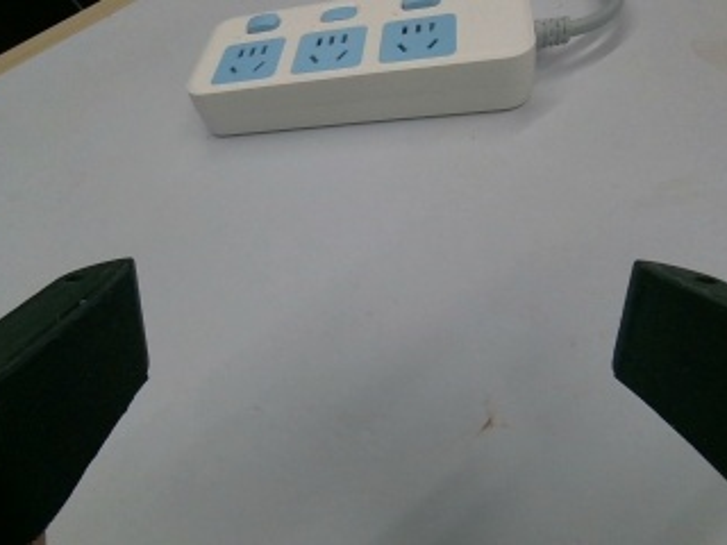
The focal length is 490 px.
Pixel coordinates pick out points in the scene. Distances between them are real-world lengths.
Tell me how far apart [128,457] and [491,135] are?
198 millimetres

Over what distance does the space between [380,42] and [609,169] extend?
0.117 meters

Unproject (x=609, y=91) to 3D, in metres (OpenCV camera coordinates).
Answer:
(0.112, -0.082, 0.228)

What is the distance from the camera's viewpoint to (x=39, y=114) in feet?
1.030

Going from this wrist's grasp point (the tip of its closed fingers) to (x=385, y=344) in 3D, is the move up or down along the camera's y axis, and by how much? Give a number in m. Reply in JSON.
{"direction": "down", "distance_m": 0.023}

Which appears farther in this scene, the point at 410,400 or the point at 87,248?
the point at 87,248

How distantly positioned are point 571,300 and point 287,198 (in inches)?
5.00

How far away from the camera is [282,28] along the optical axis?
0.258 metres

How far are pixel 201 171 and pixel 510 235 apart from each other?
0.155 metres

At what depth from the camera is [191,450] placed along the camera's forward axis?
0.548ft

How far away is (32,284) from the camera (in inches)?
8.91

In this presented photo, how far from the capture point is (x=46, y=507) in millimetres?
64

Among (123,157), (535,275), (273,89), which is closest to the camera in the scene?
(535,275)

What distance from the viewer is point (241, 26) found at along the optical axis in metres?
0.268

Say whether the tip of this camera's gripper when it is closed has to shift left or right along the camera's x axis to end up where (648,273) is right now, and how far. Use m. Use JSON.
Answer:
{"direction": "right", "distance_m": 0.044}

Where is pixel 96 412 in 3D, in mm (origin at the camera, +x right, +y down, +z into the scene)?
(-41, 22, 74)

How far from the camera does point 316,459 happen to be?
15.8 centimetres

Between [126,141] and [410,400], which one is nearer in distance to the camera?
[410,400]

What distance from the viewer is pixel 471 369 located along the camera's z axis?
166 millimetres

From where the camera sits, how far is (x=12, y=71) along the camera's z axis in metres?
0.357

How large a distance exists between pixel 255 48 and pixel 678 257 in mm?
212

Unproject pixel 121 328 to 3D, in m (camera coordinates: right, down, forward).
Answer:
(-0.041, 0.009, 0.081)

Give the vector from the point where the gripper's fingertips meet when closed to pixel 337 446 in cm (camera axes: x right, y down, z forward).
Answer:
(-1.4, 5.4, 4.8)

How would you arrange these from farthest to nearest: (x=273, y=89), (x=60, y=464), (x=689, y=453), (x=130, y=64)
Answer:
(x=130, y=64) > (x=273, y=89) > (x=689, y=453) > (x=60, y=464)

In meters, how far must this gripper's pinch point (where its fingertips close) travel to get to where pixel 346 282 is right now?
0.084

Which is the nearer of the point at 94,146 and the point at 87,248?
the point at 87,248

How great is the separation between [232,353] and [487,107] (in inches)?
6.20
